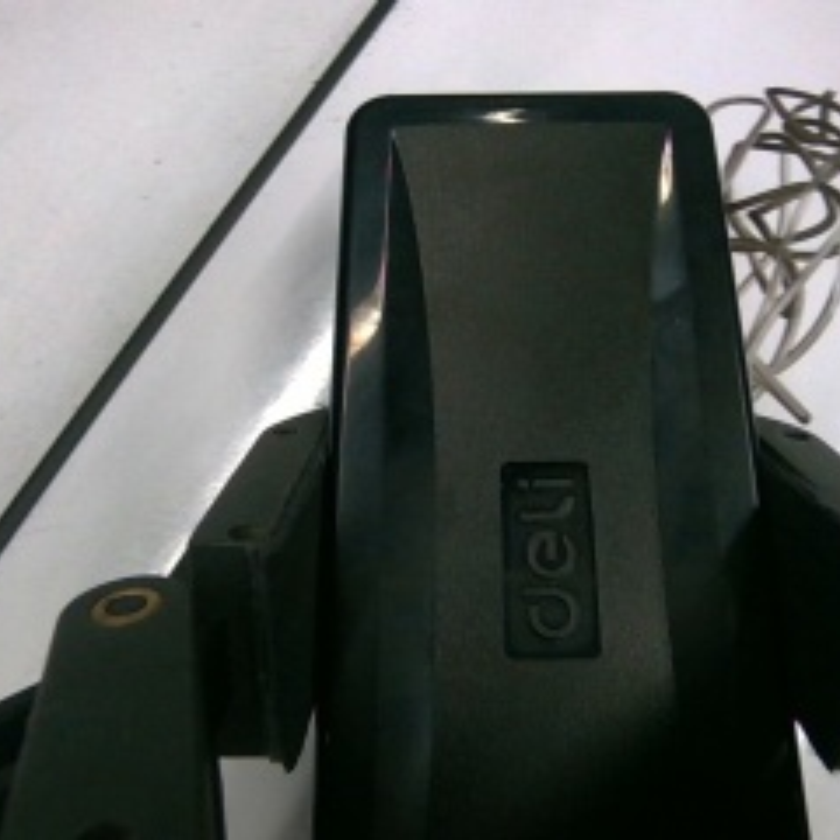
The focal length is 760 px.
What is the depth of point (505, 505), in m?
0.079
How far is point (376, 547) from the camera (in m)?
0.078
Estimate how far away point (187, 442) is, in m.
0.119
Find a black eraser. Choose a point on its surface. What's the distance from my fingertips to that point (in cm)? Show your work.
Where the fingertips would meet: pixel (530, 470), depth ≈ 11.4 cm
Black eraser: pixel (537, 474), depth ≈ 8.0 cm
Ahead = object depth - fingertip depth = 8.0 - 11.4 = -3.4 cm
Right of the fingertips ≈ -0.2 cm
Down from the fingertips ≈ -0.2 cm
Distance = √(ahead² + right² + down²) = √((-3.4)² + (-0.2)² + (-0.2)²) = 3.4 cm
